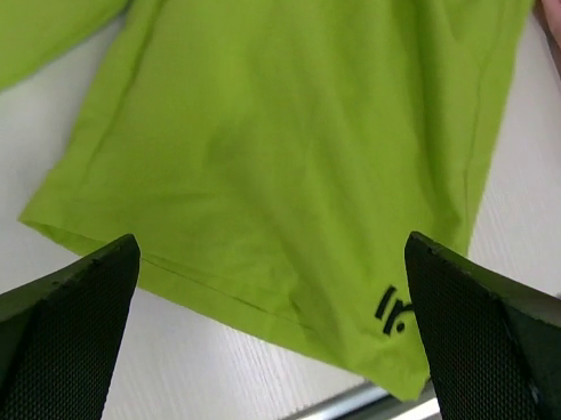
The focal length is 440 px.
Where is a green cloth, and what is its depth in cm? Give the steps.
Location: (293, 107)
Edge pixels: (129, 9), (488, 162)
Apparent size = √((488 − 129)² + (162 − 9)²) = 390 px
Real size ≈ 27.1 cm
Distance from the camera = focal length × real size ÷ apparent size = 440 × 27.1 ÷ 390 = 30.6 cm
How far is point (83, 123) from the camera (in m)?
0.28
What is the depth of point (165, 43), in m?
0.28
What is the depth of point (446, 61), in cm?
30.1
